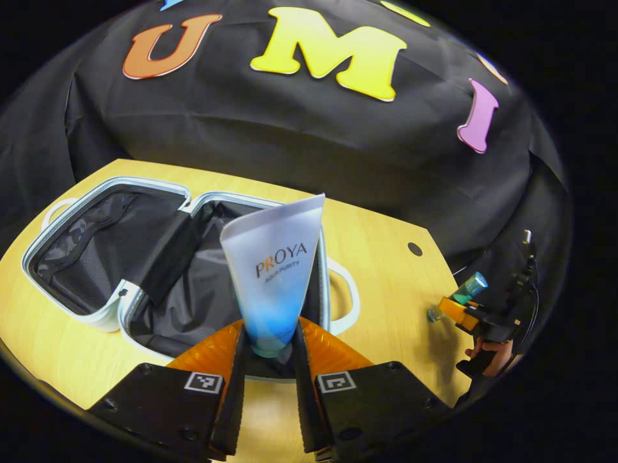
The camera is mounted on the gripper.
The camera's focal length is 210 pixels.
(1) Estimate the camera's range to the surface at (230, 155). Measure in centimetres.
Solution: I'd say 46.1 cm.
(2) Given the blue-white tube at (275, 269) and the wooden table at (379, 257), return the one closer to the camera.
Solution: Closer: the blue-white tube
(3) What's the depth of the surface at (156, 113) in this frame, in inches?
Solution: 13.5 in from the camera.
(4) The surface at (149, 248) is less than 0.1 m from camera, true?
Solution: No
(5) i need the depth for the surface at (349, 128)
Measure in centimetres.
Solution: Estimated at 42.0 cm.
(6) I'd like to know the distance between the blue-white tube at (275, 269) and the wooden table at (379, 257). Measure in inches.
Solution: ~15.9 in
